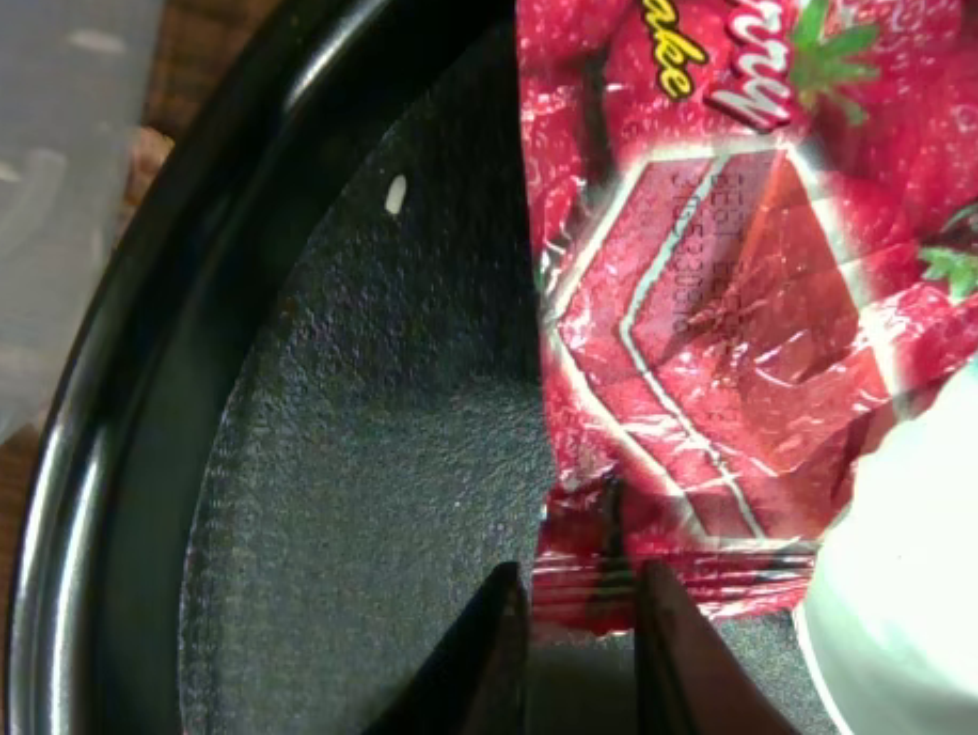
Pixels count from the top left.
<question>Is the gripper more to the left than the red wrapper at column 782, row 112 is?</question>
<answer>Yes</answer>
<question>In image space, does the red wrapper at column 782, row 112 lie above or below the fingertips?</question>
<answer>Above</answer>
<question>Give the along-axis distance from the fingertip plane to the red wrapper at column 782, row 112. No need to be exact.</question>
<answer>1 centimeter</answer>
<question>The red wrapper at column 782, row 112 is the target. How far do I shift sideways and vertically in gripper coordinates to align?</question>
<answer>Right: 2.3 cm and up: 6.2 cm</answer>
